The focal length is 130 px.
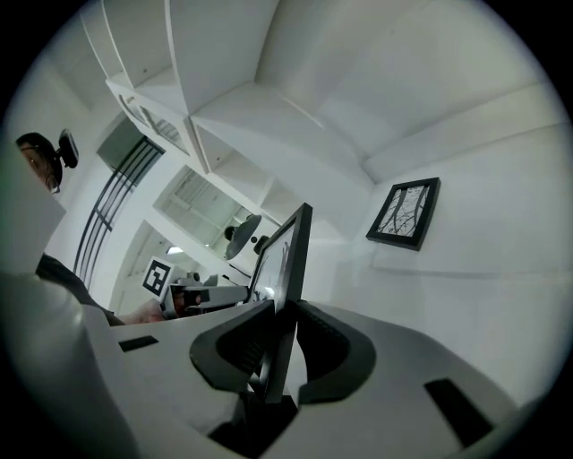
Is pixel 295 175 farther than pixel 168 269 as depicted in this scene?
Yes

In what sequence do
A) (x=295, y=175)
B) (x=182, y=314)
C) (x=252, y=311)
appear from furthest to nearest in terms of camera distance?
1. (x=295, y=175)
2. (x=182, y=314)
3. (x=252, y=311)

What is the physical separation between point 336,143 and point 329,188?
15.9cm

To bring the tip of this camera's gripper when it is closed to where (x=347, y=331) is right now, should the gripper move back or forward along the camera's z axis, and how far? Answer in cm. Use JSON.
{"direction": "back", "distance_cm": 4.9}

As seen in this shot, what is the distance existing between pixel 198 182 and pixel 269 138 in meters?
3.000

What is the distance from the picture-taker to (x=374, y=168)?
349 mm

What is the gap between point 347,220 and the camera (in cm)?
33.2

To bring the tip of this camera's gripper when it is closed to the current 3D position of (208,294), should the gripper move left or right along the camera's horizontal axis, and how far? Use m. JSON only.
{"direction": "left", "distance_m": 0.114}

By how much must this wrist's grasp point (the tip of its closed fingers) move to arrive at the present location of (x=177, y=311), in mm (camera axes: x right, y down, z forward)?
(-163, 69, 53)

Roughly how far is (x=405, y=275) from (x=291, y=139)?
14.46 inches

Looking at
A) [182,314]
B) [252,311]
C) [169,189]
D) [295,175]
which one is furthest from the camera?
[169,189]

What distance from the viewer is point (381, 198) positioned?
0.320m

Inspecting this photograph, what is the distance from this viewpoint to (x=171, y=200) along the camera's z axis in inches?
75.97

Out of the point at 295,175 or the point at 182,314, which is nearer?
the point at 182,314

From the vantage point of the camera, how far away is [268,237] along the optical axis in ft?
3.702

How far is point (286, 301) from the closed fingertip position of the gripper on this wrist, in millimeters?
8

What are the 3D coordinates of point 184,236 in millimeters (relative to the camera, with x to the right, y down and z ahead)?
(-1366, 40, 1569)

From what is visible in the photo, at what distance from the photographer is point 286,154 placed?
0.286 metres

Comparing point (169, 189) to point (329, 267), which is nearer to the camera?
point (329, 267)

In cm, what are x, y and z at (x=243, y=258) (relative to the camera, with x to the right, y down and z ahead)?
(-34.3, 20.6, 105.5)

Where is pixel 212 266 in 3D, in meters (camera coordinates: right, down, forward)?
(-0.985, 0.447, 1.648)

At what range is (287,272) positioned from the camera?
0.393 ft

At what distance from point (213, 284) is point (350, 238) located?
1.024 metres

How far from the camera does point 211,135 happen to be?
32.0 centimetres

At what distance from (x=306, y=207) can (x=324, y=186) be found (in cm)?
20.6

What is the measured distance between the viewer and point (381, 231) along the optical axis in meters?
0.234

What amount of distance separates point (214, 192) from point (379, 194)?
3793 mm
